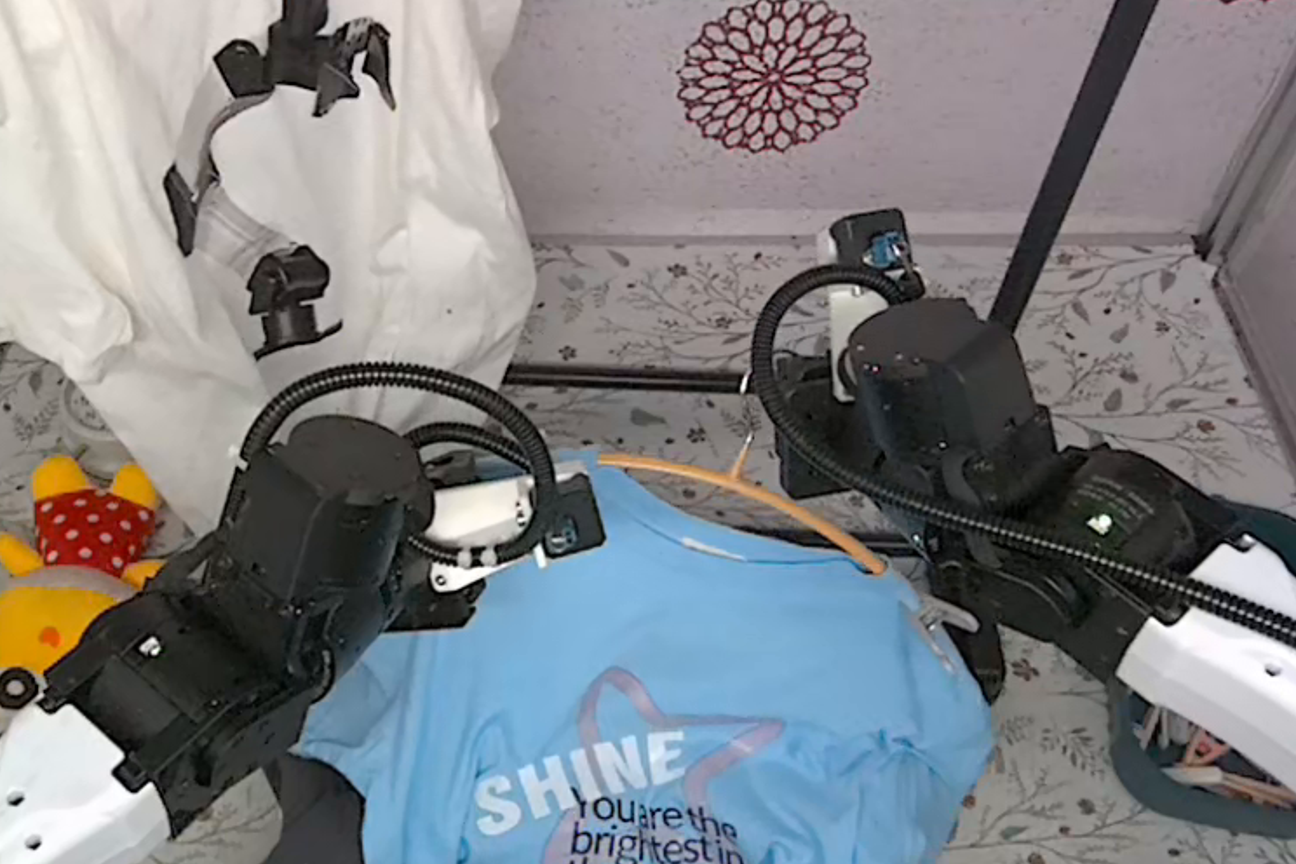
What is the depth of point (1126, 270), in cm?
122.3
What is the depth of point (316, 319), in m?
0.94
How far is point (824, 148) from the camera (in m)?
1.21
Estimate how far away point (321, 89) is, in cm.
80.6
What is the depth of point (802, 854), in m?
0.76
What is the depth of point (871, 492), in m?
0.54
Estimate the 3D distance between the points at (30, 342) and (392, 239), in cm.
26.7
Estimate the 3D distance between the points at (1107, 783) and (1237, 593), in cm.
47.5
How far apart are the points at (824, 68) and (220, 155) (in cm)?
58.1
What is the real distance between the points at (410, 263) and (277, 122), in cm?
18.6
